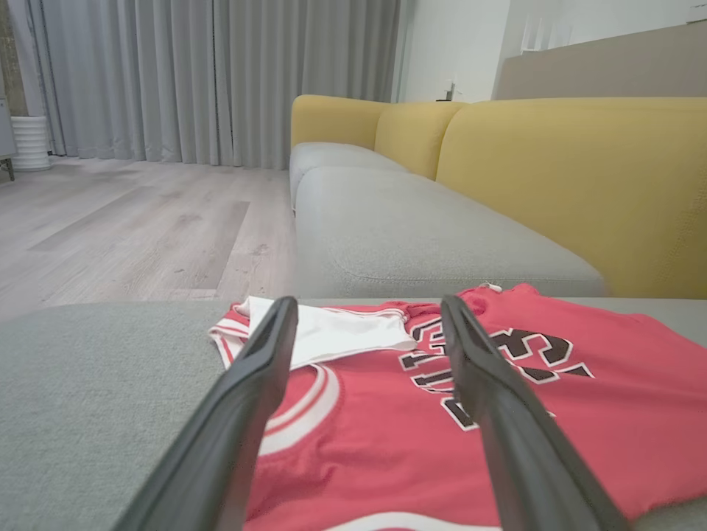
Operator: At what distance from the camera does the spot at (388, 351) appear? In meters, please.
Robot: 0.29 m.
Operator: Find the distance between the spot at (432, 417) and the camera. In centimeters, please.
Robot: 23 cm.
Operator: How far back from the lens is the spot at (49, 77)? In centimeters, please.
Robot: 294 cm.
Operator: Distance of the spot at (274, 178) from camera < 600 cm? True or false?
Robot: True.
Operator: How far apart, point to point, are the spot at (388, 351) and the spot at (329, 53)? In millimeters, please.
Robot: 3592 mm.
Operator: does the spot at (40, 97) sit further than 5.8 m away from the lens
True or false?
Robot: False.
